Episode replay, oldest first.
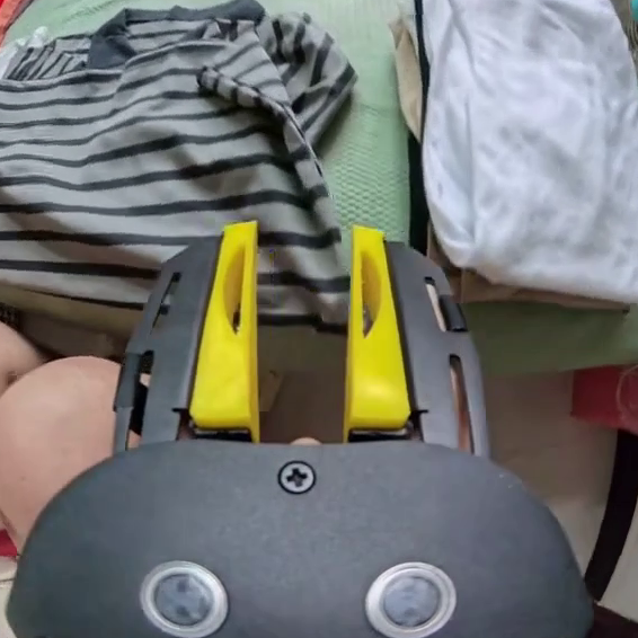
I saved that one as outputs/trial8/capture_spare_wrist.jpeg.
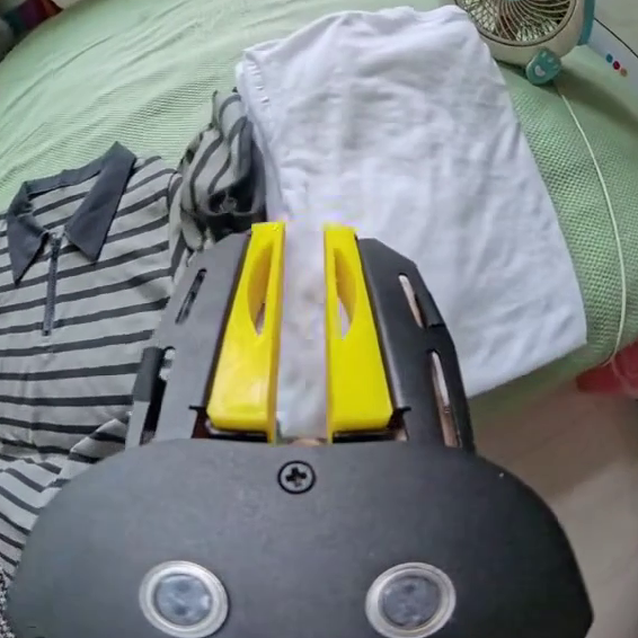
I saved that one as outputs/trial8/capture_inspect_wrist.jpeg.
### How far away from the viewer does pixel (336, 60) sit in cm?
23.3 centimeters

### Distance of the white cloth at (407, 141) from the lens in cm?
23.7 centimeters

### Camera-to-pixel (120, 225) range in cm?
37.0 centimeters

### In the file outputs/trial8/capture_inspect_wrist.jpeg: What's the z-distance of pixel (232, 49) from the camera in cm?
44.7 centimeters

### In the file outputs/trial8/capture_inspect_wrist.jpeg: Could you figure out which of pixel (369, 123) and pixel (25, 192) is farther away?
Pixel (25, 192)

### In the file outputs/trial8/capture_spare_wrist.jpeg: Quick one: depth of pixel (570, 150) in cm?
17.0 centimeters

